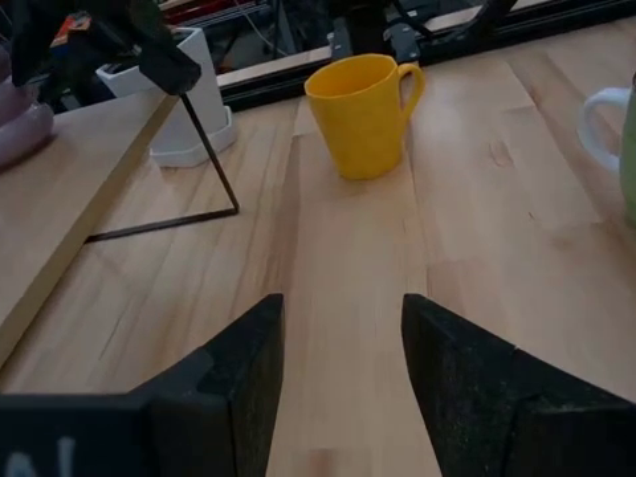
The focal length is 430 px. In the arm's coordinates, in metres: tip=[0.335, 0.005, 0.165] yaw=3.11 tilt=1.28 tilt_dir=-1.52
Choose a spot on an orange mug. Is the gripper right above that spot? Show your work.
Orange mug: at (362, 113)
Where the gripper would land: below the image
Offset right in the image ≈ 0.018 m
Offset up in the image ≈ 0.299 m
Image right, in the arm's axes = (cos(yaw), sin(yaw)) = (cos(3.11), sin(3.11)) = (-1.000, 0.032)
Image up, in the arm's axes = (-sin(yaw), cos(yaw)) = (-0.032, -1.000)
Move = offset right · image right + offset up · image up = 0.018 · (-1.000, 0.032) + 0.299 · (-0.032, -1.000) = (-0.028, -0.298) m
Goal = tip + move = (0.335, 0.005) + (-0.028, -0.298) = (0.307, -0.293) m
Length of the move = √((-0.028)² + (-0.298)²) = 0.299 m
Lined up (within 0.02 m)? 0.299 ≥ 0.02, so no
